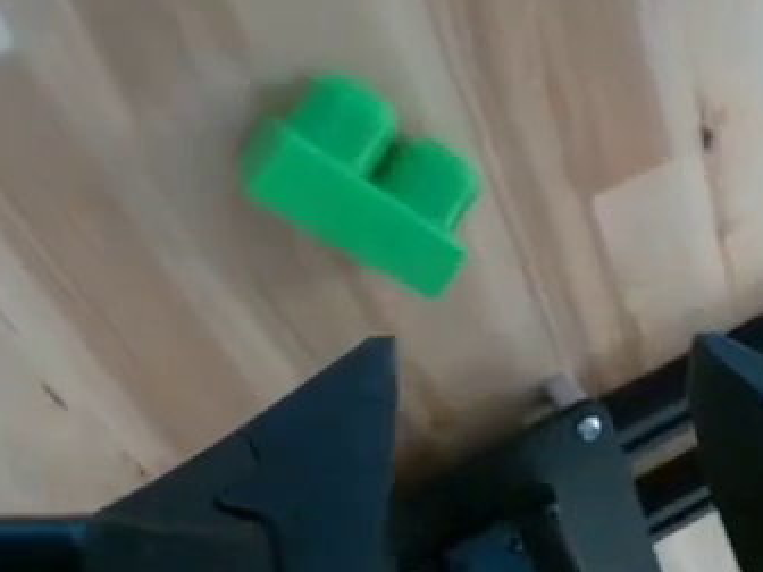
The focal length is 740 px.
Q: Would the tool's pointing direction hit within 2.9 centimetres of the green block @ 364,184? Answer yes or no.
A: No.
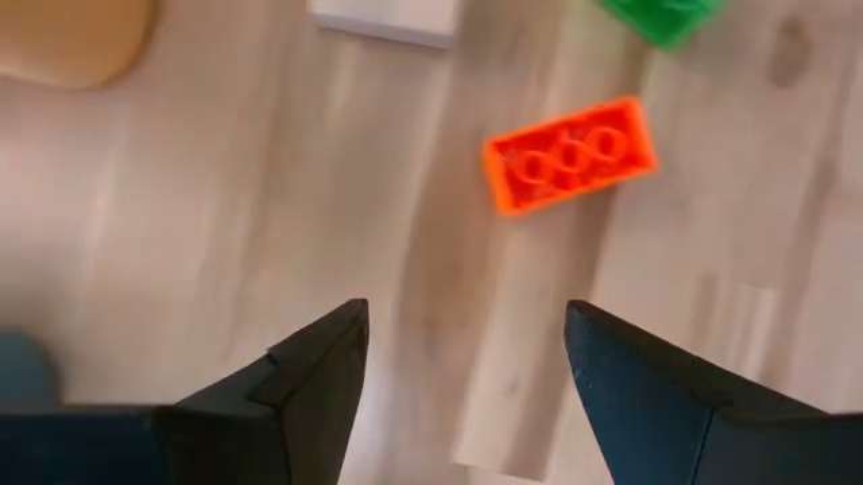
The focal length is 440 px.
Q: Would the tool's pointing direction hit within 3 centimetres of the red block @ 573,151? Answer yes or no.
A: No.
